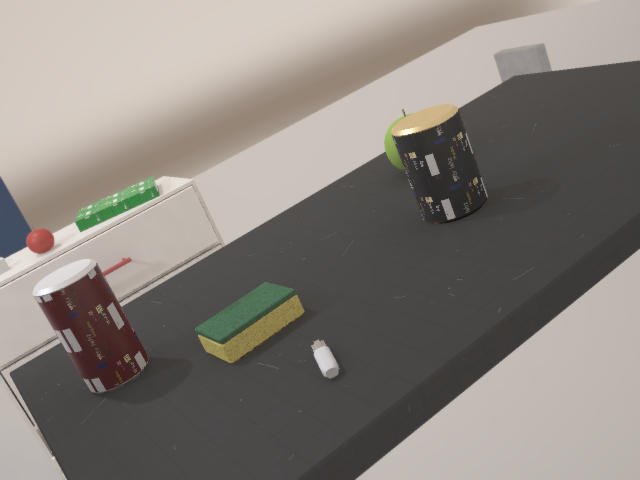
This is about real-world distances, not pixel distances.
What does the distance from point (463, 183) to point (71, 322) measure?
1.353ft

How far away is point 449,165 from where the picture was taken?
0.750 meters

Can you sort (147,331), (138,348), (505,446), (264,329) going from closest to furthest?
1. (264,329)
2. (138,348)
3. (147,331)
4. (505,446)

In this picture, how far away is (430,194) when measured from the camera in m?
0.767

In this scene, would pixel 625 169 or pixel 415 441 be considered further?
pixel 415 441

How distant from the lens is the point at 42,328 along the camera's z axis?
1.660 metres

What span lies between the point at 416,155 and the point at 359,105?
4.826 m

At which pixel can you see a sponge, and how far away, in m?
(249, 321), 0.678 m

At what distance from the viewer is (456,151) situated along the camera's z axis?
749 mm

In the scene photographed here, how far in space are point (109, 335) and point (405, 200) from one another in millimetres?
387

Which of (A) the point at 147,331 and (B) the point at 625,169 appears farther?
(A) the point at 147,331

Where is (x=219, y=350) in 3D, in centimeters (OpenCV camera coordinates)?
(-9.3, 10.2, 67.9)

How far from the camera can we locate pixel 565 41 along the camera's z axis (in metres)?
4.735

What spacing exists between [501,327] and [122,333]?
1.209 feet

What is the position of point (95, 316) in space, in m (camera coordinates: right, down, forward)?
(-0.214, 0.073, 0.697)

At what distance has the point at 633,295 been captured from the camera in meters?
1.846

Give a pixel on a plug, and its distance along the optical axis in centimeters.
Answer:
[325,359], 58.9 centimeters

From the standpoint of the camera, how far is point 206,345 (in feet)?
2.313

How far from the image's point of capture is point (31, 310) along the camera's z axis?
5.393 ft
